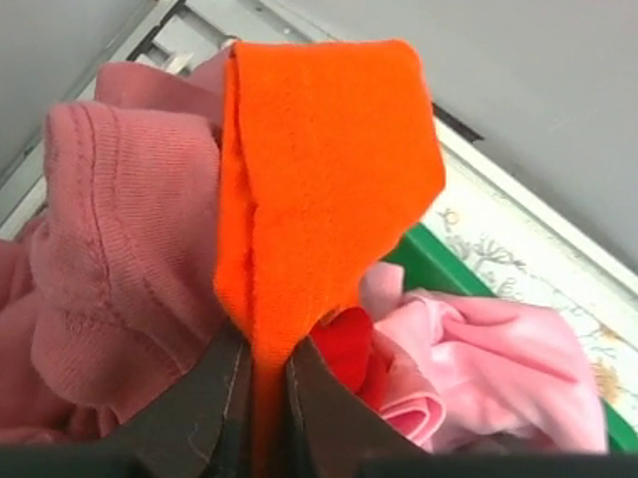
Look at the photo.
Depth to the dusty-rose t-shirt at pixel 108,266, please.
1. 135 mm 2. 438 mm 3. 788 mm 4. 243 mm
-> 1. 135 mm
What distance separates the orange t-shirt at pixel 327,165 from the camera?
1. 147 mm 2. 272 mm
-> 1. 147 mm
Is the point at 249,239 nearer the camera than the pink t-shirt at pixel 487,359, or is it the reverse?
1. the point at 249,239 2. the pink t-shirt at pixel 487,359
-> 1. the point at 249,239
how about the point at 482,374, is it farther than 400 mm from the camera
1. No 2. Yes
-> 1. No
